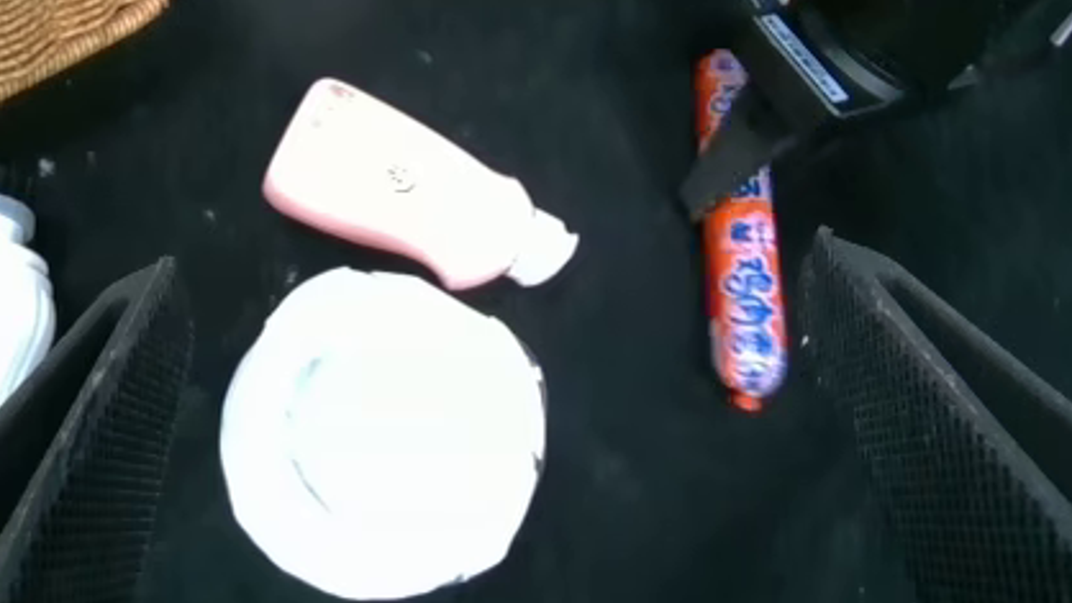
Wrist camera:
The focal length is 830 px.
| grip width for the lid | 97 millimeters. |
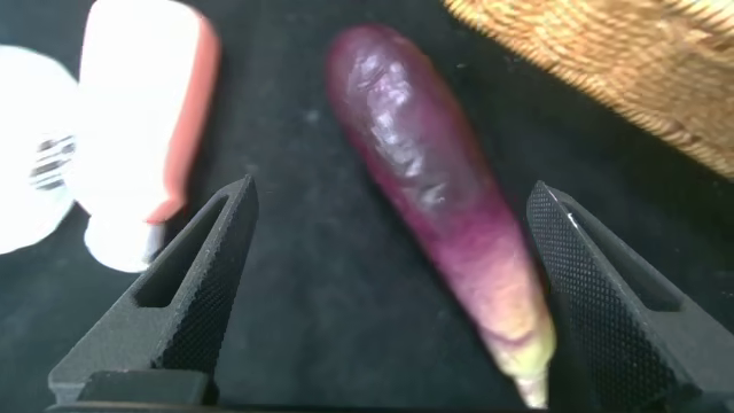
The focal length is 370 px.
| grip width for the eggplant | 34 millimeters. |
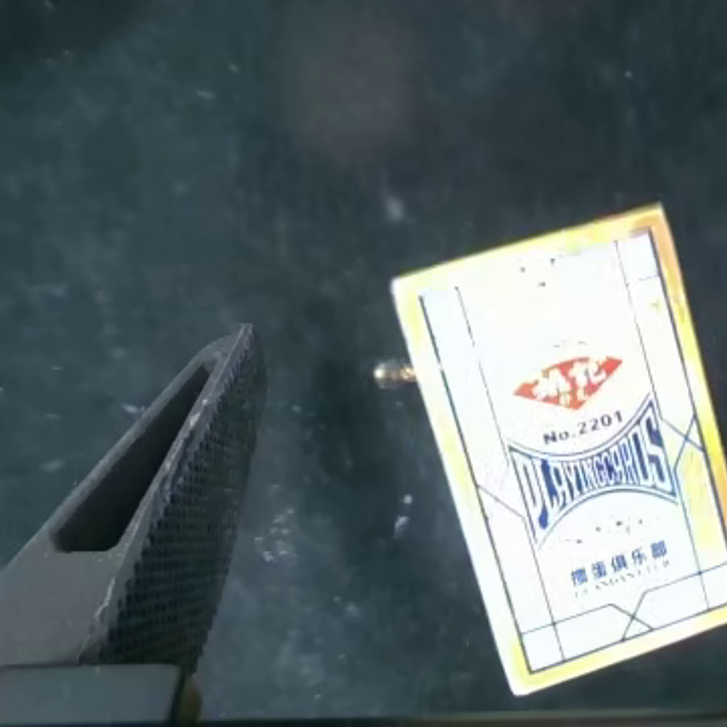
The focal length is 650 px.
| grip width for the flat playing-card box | 61 millimeters. |
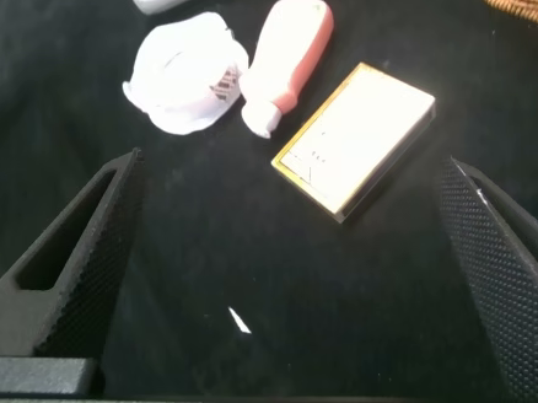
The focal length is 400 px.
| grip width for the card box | 65 millimeters. |
